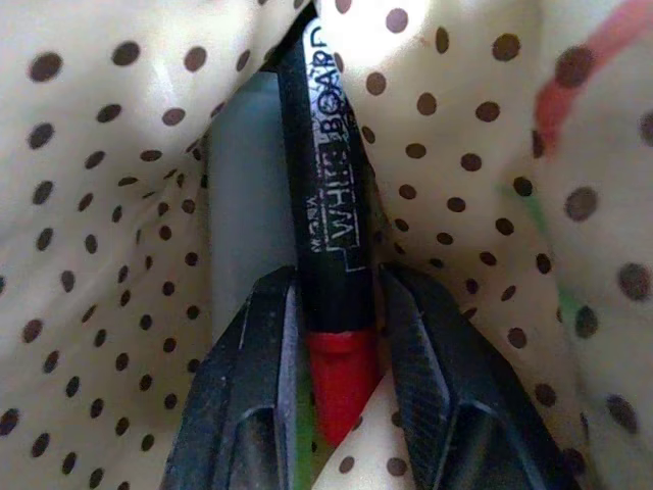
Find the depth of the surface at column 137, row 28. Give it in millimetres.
58
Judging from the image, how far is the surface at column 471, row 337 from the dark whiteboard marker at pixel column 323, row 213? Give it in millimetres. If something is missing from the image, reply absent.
40
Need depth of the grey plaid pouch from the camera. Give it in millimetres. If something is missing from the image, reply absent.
absent
